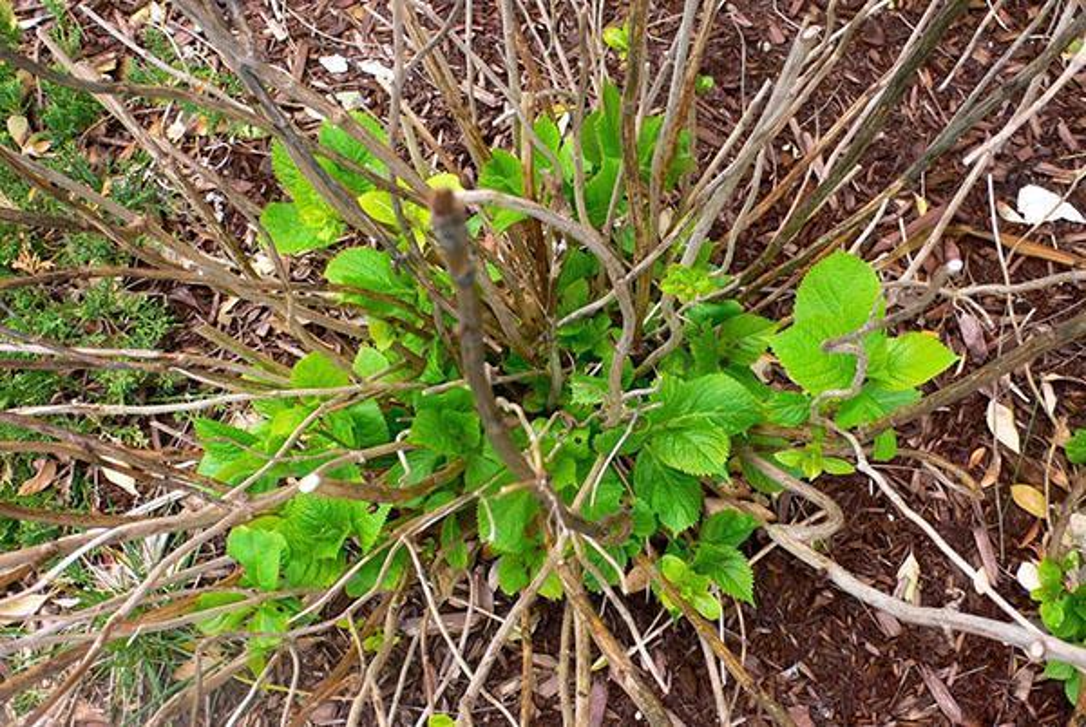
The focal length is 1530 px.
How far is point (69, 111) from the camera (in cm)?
162.0
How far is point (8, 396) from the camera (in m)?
1.494
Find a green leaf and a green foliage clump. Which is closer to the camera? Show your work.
Green leaf: pixel (826, 321), depth ≈ 101.5 cm
Green foliage clump: pixel (560, 422), depth ≈ 126.7 cm
Compare the depths: 101.5 < 126.7
Closer: green leaf
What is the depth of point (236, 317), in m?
1.556
